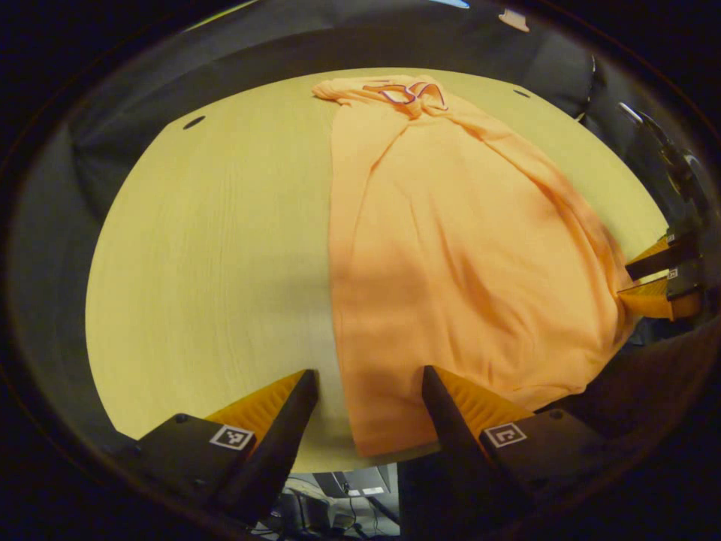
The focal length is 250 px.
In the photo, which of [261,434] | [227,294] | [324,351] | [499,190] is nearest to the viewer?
[261,434]

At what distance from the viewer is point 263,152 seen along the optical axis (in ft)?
0.83

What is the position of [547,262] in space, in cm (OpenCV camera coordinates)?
(16.3, -0.9, 16.4)

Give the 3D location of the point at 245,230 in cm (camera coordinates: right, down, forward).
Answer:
(-10.5, -4.2, 19.8)

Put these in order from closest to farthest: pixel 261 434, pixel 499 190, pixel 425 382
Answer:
pixel 261 434, pixel 425 382, pixel 499 190

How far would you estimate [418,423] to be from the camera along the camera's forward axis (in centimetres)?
12.4

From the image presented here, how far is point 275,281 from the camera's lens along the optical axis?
17.4 cm

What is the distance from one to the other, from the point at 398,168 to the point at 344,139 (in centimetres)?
8.7

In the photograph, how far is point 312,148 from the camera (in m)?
0.24

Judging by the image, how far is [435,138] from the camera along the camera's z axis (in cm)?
23.5

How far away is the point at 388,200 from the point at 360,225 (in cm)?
3.8

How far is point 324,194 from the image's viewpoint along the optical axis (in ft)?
0.68

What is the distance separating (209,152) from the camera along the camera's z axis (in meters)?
0.28

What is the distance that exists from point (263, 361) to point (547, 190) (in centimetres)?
32.9

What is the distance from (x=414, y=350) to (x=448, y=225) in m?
0.11

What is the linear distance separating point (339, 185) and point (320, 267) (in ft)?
0.30

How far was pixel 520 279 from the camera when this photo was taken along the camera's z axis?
158 mm

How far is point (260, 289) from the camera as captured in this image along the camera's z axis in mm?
172

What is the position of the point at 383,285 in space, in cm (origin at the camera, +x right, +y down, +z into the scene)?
(1.6, 1.2, 16.4)

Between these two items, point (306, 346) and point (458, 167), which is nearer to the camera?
point (306, 346)

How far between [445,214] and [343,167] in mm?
113

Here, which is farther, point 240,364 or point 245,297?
point 245,297

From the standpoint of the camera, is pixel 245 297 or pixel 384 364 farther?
pixel 245 297
